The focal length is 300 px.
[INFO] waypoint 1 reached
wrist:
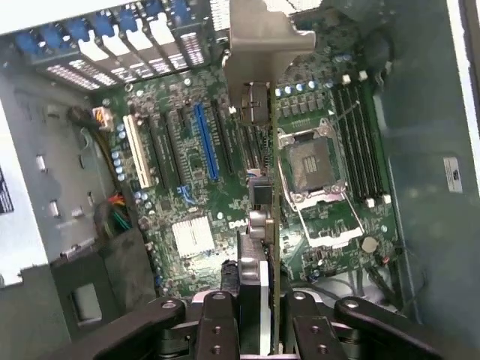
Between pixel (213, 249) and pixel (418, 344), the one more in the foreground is pixel (418, 344).
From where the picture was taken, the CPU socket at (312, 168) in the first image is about 358 millimeters away.
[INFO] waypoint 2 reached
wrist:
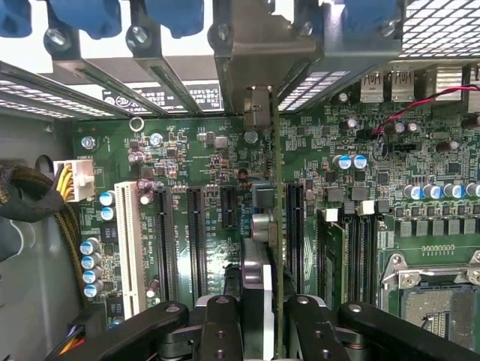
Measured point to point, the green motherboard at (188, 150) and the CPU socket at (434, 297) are 186 millimeters apart.
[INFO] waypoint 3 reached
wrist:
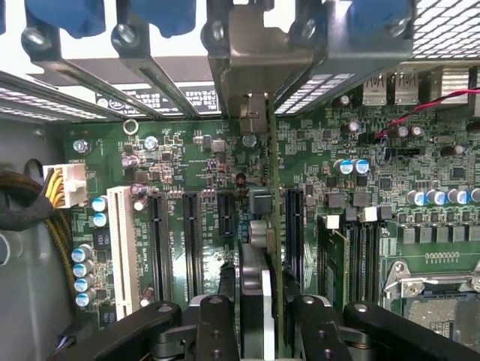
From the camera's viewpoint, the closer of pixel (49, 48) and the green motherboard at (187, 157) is pixel (49, 48).
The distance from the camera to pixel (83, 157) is 174 millimeters.
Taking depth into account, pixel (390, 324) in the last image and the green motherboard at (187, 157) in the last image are 130 millimeters apart.
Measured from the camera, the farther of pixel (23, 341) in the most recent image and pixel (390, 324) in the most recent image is pixel (23, 341) in the most recent image.
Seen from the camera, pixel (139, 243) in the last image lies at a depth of 179 millimeters.
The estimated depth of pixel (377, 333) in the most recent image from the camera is 87 millimeters.
